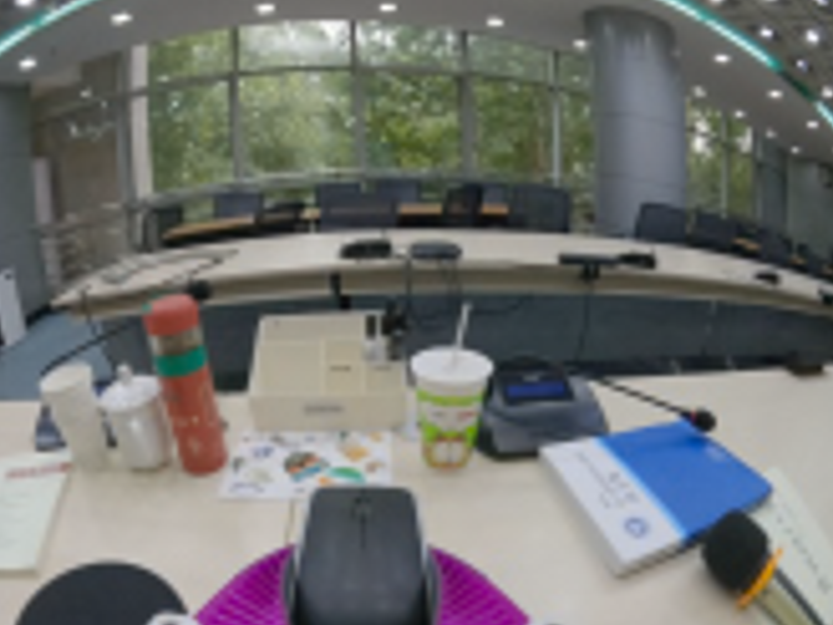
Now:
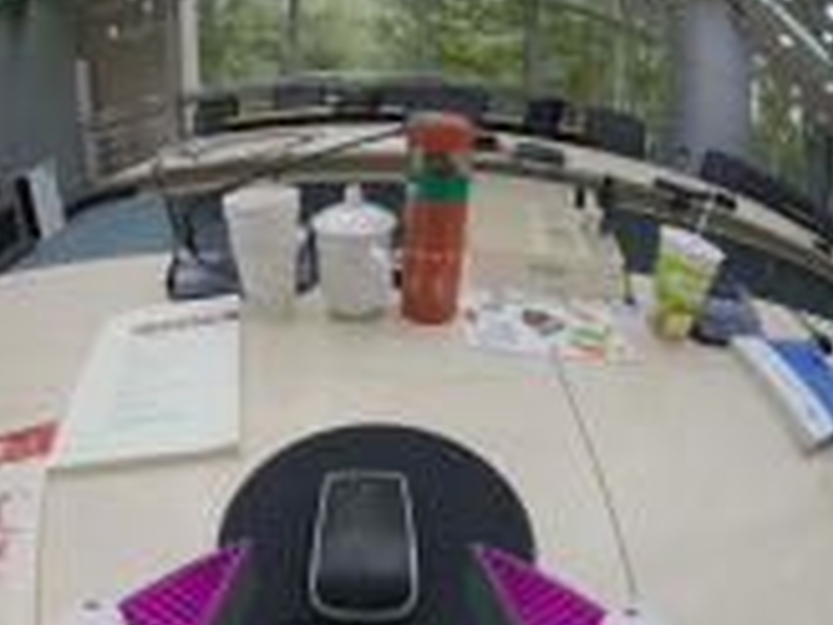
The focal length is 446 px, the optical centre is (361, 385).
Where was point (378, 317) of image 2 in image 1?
[162, 469]
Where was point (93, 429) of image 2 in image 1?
out of view
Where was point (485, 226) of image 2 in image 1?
[269, 372]
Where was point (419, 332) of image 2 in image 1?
[185, 483]
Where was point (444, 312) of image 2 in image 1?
[209, 464]
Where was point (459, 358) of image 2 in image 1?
[206, 507]
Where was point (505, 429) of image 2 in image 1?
[209, 572]
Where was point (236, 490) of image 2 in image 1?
[26, 601]
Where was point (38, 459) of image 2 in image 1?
out of view
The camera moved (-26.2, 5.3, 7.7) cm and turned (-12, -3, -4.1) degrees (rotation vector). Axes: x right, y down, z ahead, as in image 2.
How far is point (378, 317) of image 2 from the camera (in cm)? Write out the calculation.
Match in image 1: (162, 469)
Lens distortion: too large to triangulate
Depth ~ 50.2 cm
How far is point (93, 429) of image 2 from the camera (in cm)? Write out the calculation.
Match in image 1: out of view, so can't triangulate
Depth ~ 34.9 cm
